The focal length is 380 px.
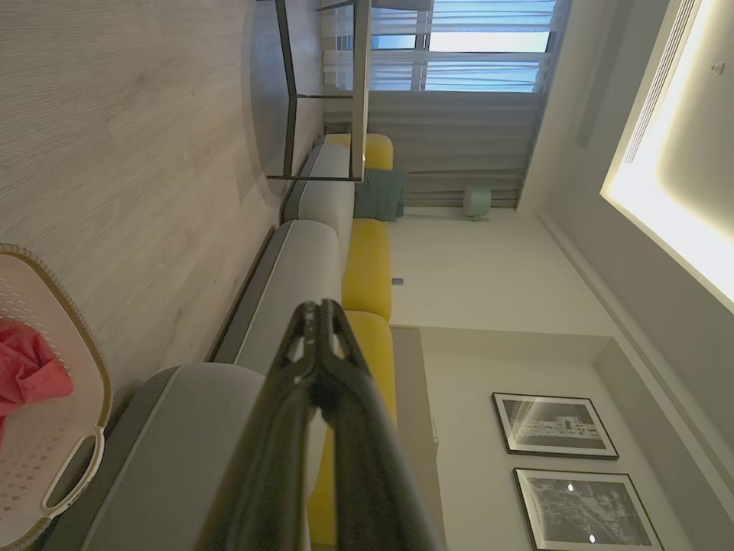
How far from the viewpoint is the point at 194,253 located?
3.359ft

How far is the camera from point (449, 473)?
230.8 cm

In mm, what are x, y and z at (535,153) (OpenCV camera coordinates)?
(1796, -1320, 4136)

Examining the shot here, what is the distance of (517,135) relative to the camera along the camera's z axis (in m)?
4.114

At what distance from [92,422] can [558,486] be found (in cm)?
261.6

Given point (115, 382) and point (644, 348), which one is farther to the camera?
point (644, 348)

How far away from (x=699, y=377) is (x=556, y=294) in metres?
1.071

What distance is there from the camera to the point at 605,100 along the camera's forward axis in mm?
3551

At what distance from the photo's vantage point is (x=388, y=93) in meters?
3.867

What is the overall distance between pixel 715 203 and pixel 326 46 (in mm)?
3240

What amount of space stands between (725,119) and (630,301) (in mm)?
1445

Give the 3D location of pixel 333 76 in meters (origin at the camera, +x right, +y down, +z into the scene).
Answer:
(-0.320, -1.896, 3.434)

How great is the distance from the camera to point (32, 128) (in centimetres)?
47.8

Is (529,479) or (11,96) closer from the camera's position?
(11,96)

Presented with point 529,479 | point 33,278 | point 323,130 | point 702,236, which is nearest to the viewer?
point 33,278

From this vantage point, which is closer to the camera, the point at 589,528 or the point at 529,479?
the point at 589,528

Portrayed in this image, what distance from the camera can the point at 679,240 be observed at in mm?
2743

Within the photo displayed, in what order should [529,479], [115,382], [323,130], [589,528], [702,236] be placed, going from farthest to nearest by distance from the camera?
1. [323,130]
2. [702,236]
3. [529,479]
4. [589,528]
5. [115,382]

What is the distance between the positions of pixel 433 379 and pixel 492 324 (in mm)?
613

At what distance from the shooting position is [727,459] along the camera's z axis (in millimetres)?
2152

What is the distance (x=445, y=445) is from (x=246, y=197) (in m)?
1.967

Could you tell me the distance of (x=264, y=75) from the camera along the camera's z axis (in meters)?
1.650

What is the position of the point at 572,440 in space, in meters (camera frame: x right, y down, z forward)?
(1.333, 1.077, 2.579)
